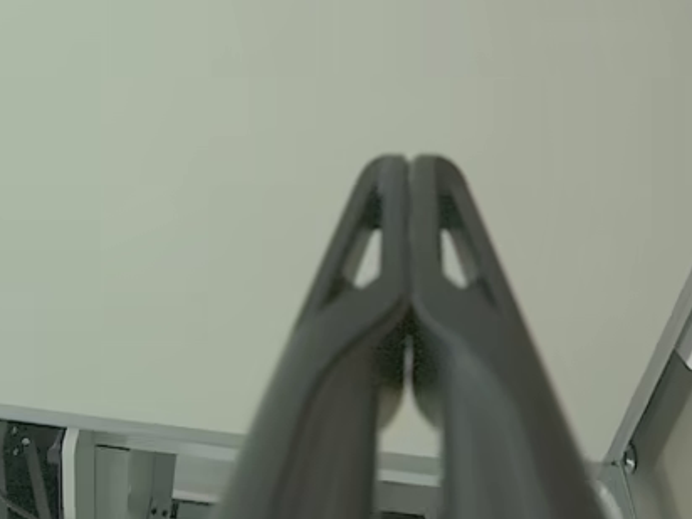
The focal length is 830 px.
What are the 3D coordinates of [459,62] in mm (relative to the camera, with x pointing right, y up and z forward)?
(105, 182, 739)

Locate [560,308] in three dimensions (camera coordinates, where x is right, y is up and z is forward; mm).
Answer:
(241, -54, 920)

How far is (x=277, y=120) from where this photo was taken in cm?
78.3

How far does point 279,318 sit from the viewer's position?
0.93 meters

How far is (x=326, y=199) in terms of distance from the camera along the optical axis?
83.4 cm

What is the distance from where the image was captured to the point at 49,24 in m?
0.73

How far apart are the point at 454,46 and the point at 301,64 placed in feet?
0.47

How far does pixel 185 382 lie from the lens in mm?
997

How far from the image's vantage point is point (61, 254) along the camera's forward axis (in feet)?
2.91

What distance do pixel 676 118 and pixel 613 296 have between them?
0.23 metres

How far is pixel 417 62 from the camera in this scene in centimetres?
74.0

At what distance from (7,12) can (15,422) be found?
1.748 ft

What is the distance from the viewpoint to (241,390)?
999mm

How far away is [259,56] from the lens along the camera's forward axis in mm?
741

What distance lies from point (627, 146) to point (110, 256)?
0.55 meters

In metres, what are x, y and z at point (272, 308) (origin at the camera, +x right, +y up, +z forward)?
(-0.079, -0.050, 0.923)
